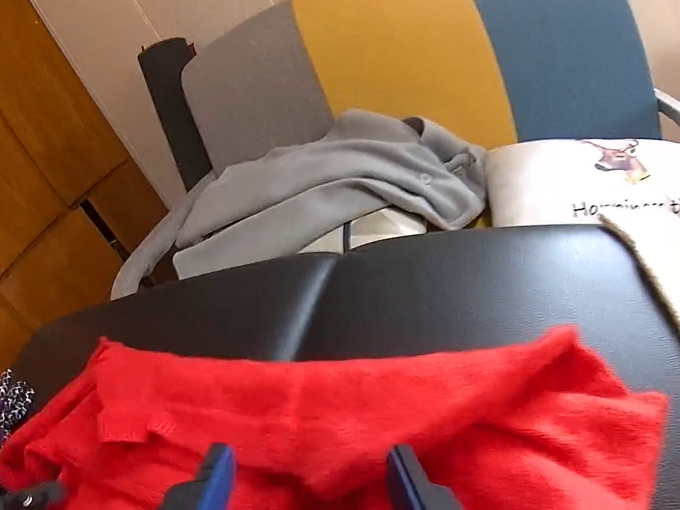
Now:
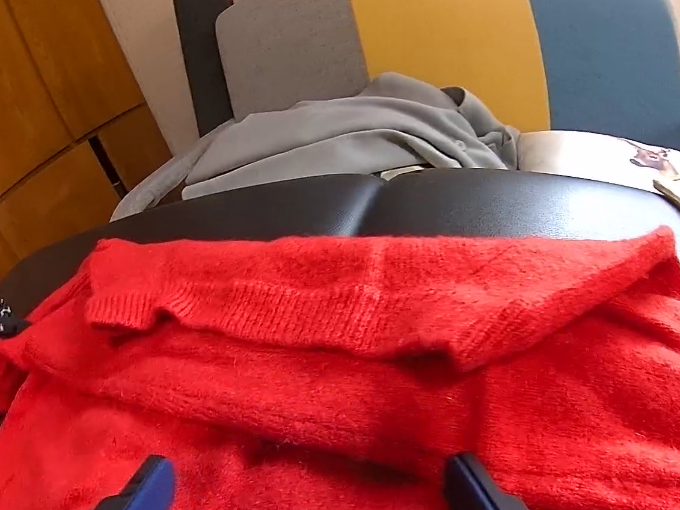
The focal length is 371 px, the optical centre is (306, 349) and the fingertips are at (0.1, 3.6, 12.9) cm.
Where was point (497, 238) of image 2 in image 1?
[390, 360]
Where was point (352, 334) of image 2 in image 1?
[276, 458]
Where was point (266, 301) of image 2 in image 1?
[222, 427]
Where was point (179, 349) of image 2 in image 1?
[171, 460]
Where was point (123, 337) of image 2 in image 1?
[129, 444]
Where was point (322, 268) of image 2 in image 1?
[257, 398]
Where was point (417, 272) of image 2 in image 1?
[324, 402]
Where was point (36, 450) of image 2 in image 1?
out of view
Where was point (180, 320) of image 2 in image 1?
[166, 439]
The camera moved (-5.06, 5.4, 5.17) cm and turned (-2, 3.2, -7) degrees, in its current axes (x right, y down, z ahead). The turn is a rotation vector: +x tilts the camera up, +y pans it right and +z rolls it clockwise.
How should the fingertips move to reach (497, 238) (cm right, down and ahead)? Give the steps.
Match in image 1: (390, 360)
Lens distortion: too large to triangulate
Depth by eye ≈ 14.2 cm
Right of the camera ≈ 8.4 cm
Down from the camera ≈ -4.9 cm
Offset = (right, down, depth) − fingertips = (8.4, -4.9, 14.2) − (0.1, 3.6, 12.9) = (8.3, -8.5, 1.3) cm
Would closing now pinch that exact spot? no
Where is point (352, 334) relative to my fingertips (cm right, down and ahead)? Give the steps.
Match in image 1: (276, 458)
Lens distortion: small
Without the rotation = (276, 458) rotated by (2, -3.2, 7) degrees = (243, 439)
Shift in x = 243 − 352 = -109 px
Pixels from centre = 243 − 306 = -63 px
Depth = (focal length × move right − pixels from centre × move ahead) / shift = (371 × (-5.06) − (-63) × 5.17) / (-109) = (-1877.26 − (-325.71)) / (-109) = -1551.55 / (-109) = 14.2 cm
Right of the camera = (x − centre x) × depth / focal length = (352 − 306) × 14.2 / 371 = 1.8 cm
Down from the camera = (y − centre y) × depth / focal length = (334 − 349) × 14.2 / 371 = -0.6 cm
Offset = (right, down, depth) − fingertips = (1.8, -0.6, 14.2) − (0.1, 3.6, 12.9) = (1.7, -4.2, 1.3) cm
Would closing now pinch that exact spot? no
